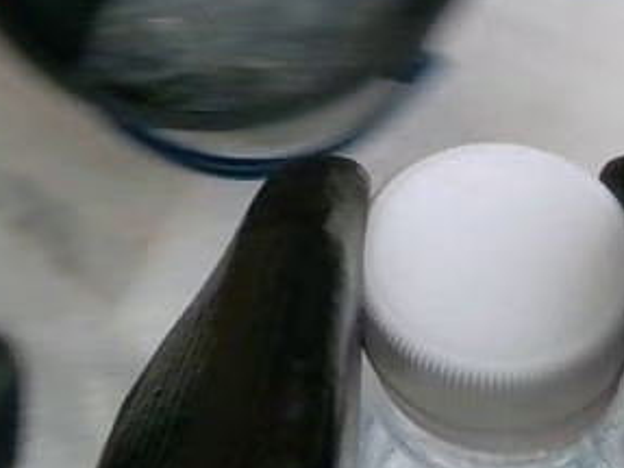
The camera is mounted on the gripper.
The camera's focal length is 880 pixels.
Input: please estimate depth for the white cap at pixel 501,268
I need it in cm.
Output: about 8.6 centimeters
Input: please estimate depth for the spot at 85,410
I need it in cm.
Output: about 69.8 centimeters
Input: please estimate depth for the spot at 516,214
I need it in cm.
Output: about 9.0 centimeters
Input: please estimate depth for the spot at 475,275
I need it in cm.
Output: about 8.6 centimeters
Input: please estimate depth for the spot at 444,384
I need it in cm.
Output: about 8.3 centimeters
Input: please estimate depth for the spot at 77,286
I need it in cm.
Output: about 70.4 centimeters
